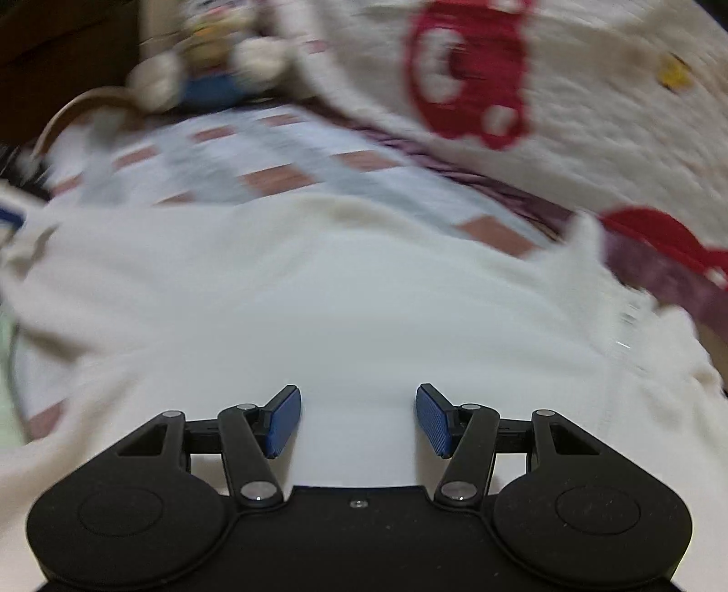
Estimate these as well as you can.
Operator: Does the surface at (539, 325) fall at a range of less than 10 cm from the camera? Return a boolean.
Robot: False
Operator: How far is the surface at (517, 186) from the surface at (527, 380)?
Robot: 27.9 cm.
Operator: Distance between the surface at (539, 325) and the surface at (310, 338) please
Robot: 15.0 cm.
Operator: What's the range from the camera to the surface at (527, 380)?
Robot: 17.7 cm.
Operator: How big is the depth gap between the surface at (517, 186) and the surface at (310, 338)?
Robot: 17.0 cm.
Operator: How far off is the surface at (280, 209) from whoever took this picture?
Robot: 23.9 cm.
